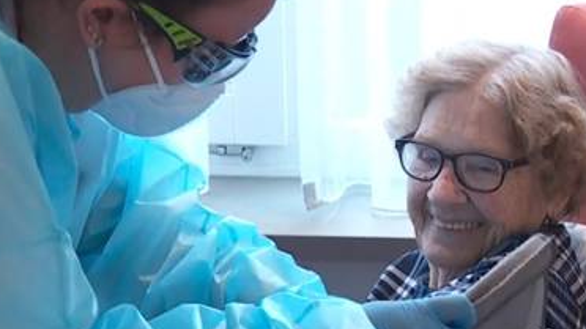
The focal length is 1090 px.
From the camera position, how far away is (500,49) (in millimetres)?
1328

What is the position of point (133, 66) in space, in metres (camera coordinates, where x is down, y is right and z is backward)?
(-0.09, -0.15, -1.04)

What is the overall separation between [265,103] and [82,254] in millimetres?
696

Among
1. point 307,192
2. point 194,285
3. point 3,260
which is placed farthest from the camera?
point 307,192

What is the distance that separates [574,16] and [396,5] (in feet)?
1.17

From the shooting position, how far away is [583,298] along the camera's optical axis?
121cm

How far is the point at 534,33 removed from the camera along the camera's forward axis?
1714 mm

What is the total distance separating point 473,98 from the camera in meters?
1.30

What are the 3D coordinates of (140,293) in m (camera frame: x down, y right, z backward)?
(0.15, -0.18, -1.29)

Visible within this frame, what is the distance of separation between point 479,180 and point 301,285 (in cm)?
24

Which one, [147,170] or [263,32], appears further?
[263,32]

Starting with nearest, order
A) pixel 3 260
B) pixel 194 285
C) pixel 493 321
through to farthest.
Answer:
pixel 3 260 → pixel 493 321 → pixel 194 285

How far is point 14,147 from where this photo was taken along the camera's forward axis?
867mm

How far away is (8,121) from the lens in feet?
2.86

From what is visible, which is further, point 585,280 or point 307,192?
point 307,192

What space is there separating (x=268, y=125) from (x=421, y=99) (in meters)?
0.64

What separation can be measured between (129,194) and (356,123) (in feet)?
1.81

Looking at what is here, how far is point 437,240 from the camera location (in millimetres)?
1324

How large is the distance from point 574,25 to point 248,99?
69 cm

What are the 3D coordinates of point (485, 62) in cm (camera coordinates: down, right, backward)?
(-12, 23, -131)

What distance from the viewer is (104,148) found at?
1237 mm

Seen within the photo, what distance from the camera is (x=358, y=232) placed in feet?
5.65

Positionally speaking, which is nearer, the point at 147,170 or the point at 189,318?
the point at 189,318
